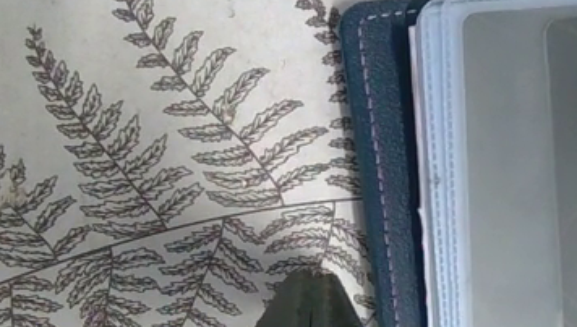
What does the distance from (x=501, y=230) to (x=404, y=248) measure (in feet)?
0.074

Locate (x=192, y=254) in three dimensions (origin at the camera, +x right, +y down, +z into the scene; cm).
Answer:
(-1.9, 1.9, 14.2)

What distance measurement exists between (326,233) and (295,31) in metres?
0.043

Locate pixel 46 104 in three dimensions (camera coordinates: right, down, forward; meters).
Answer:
(-0.044, -0.011, 0.131)

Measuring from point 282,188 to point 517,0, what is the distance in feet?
0.208

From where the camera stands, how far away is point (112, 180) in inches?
5.35

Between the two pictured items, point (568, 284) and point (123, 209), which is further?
point (568, 284)

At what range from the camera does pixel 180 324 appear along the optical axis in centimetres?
14.3

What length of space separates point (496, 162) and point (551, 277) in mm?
32

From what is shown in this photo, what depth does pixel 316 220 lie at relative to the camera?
14.9 cm

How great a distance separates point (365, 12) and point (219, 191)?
47 millimetres

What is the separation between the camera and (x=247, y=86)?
0.141 metres

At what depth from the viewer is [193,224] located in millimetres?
142

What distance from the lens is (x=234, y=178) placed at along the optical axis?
143 millimetres

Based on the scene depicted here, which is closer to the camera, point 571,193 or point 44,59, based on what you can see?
point 44,59

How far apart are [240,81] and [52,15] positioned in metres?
0.037

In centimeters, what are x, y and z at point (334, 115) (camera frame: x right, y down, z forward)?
(1.0, -1.0, 14.8)

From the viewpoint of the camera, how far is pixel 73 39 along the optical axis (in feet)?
0.429

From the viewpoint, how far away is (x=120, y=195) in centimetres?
13.7

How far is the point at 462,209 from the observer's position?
14.9 centimetres
